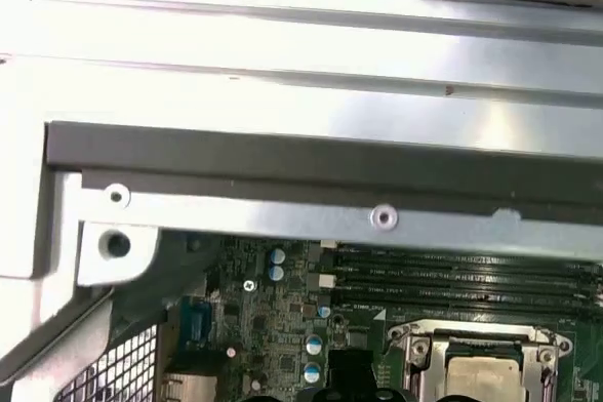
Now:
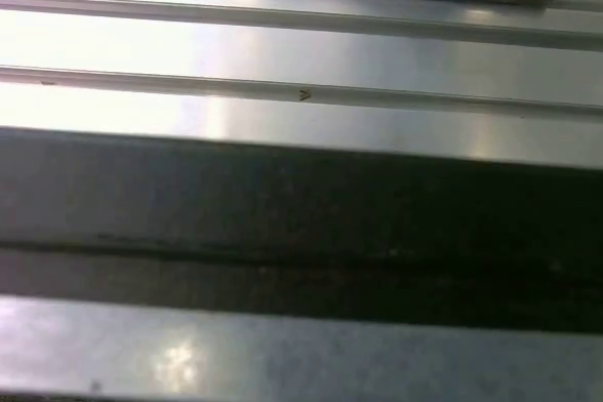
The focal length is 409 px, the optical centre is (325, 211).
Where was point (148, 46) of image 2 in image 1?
[322, 48]
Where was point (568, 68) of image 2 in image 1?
out of view
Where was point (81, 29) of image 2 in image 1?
[264, 32]
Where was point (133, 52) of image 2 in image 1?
[310, 53]
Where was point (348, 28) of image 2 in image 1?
[488, 33]
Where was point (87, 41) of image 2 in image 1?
[270, 43]
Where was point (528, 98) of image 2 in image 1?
out of view
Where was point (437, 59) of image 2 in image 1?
[563, 62]
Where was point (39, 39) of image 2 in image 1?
[230, 41]
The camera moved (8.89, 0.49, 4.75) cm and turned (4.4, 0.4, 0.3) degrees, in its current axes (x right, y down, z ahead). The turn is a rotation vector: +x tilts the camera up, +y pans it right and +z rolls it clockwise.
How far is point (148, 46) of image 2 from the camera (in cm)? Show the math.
In image 1: (322, 48)
Lens distortion: small
Without the rotation = (322, 48) rotated by (-4.4, -0.4, -0.3) degrees = (319, 83)
Parallax in x = 319 - 148 = 171 px
Pixels from centre = 319 - 325 = -6 px
Depth = (focal length * move right - pixels from centre * move ahead) / parallax = (409 * 8.89 - (-6) * 4.75) / 171 = (3636.01 - (-28.5)) / 171 = 3664.51 / 171 = 21.4 cm
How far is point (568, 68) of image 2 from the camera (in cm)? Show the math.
In image 1: out of view, so can't triangulate
Depth: about 21.3 cm
